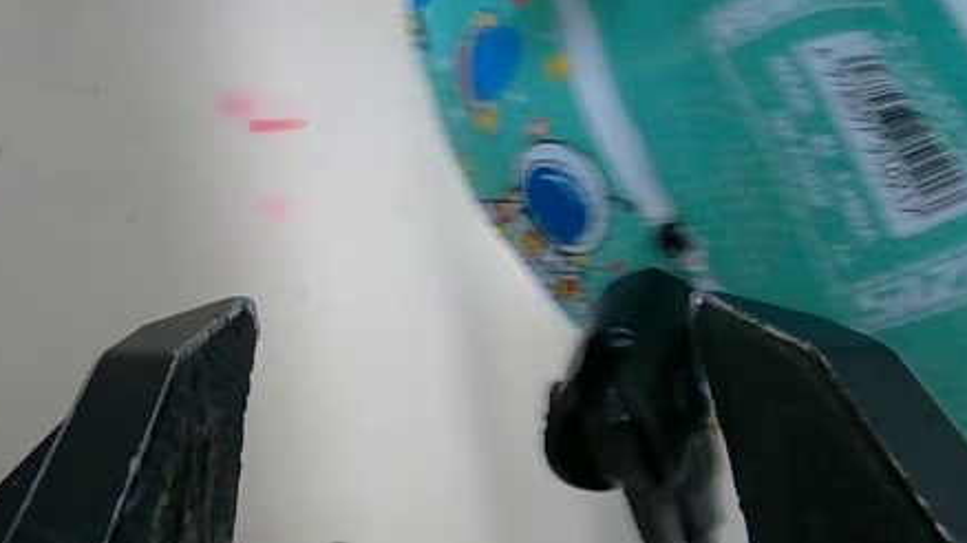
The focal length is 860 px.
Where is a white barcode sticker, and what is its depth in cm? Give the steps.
Location: (923, 186)
Endpoints: (844, 34), (942, 222)
Size in pixels = sqrt((942 - 844)**2 + (222 - 34)**2) = 212 px
Real size ~ 3.3 cm
Distance = focal length * real size / size in pixels = 860 * 3.3 / 212 = 13.4 cm
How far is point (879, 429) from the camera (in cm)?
6.6
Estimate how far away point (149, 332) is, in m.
0.083
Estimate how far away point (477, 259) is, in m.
0.234
